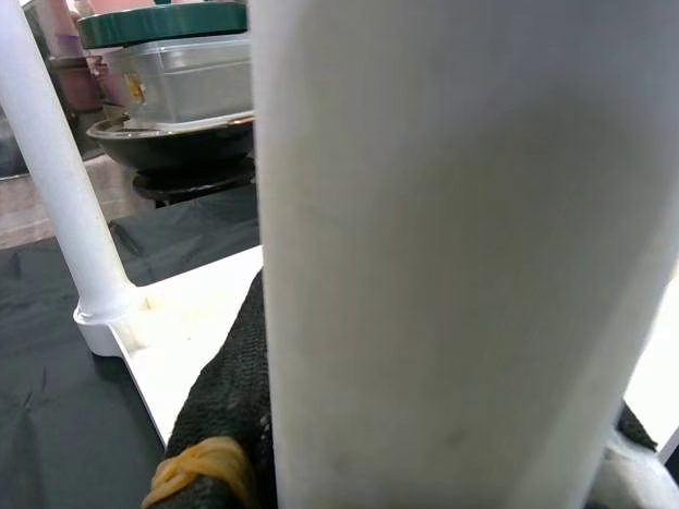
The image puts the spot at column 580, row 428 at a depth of 6 cm.
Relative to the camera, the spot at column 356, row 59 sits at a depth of 4 cm.
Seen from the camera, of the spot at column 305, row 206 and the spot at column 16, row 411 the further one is the spot at column 16, row 411.
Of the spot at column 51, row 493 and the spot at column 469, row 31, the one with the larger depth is the spot at column 51, row 493.
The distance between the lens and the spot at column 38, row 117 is 25 cm.
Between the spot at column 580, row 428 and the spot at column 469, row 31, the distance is 5 cm.
